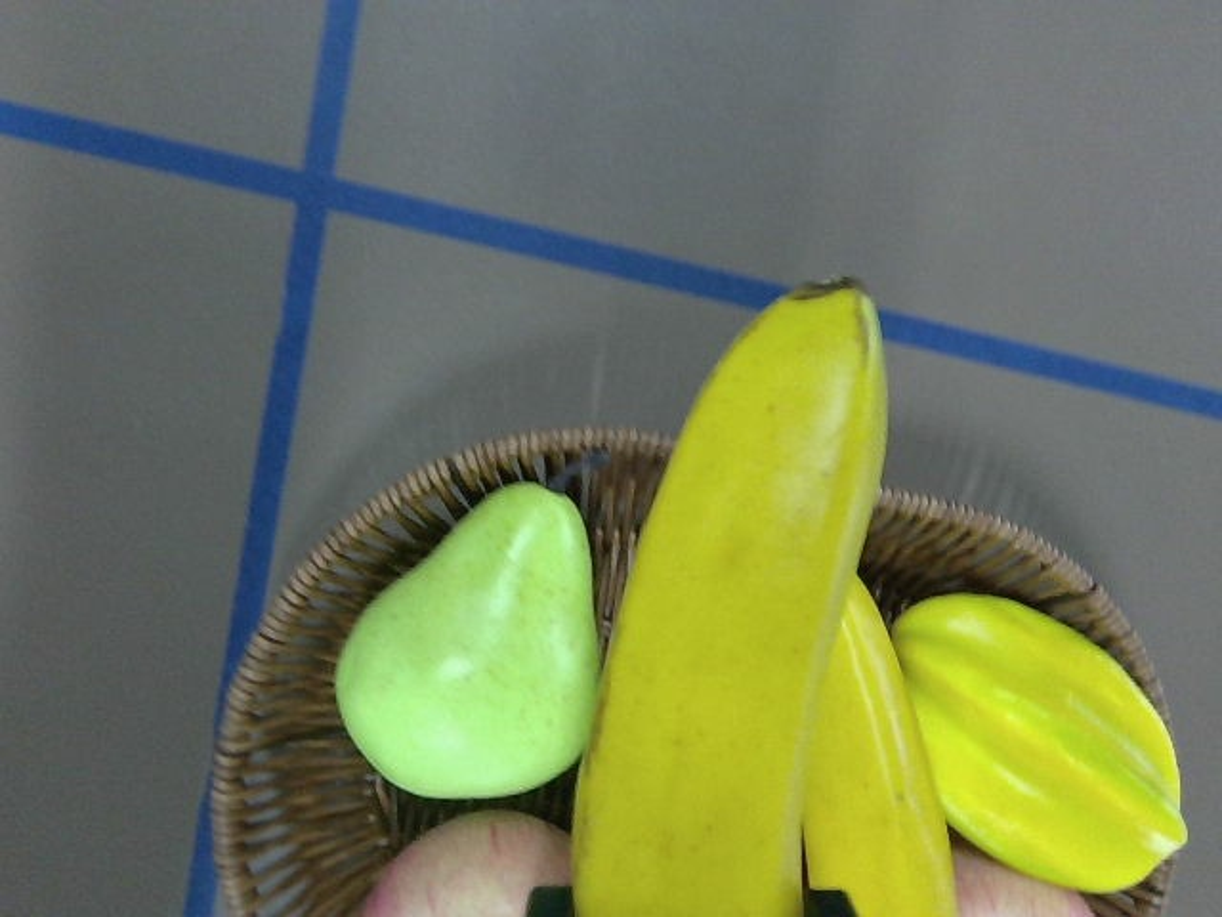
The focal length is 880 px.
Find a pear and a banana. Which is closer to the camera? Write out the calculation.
Pear: at (468, 660), depth ≈ 24.1 cm
Banana: at (694, 765), depth ≈ 14.1 cm
Comparison: 14.1 < 24.1
Answer: banana
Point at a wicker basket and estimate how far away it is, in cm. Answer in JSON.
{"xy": [308, 826], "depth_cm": 27.5}
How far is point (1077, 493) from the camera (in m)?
0.33
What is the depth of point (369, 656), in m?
0.25
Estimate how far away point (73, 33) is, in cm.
28.0
